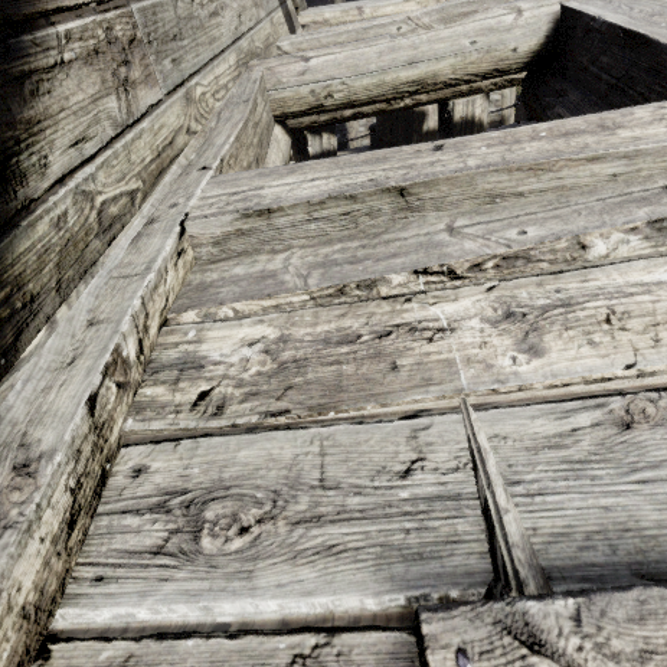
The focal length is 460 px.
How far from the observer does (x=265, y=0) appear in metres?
4.39

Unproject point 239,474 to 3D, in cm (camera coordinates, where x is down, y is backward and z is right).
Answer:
(31, -100, -20)

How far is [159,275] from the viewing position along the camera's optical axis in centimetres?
139

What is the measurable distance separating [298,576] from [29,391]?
707mm

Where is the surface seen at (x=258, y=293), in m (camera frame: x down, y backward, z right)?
(-0.12, -1.42, -0.23)

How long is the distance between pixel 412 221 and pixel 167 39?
4.92ft

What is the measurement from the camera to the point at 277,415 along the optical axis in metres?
1.08

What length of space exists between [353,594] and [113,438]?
0.66 m

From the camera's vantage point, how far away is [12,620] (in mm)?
737

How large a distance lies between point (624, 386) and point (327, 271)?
831 mm

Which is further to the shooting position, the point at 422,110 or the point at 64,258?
the point at 422,110

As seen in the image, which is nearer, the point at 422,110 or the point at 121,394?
the point at 121,394

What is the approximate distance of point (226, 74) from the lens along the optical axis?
2890mm

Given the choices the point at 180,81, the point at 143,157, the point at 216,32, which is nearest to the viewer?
the point at 143,157

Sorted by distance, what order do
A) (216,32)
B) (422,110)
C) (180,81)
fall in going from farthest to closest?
(422,110), (216,32), (180,81)

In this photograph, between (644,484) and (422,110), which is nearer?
(644,484)

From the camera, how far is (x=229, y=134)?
224 centimetres

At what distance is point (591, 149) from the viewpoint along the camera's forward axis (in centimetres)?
146

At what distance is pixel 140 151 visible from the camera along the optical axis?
1724 mm

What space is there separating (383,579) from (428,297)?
0.75m

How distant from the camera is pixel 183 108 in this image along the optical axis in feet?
7.10

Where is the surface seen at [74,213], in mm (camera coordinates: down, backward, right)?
(-341, -1317, -737)

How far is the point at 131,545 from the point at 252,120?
7.83ft
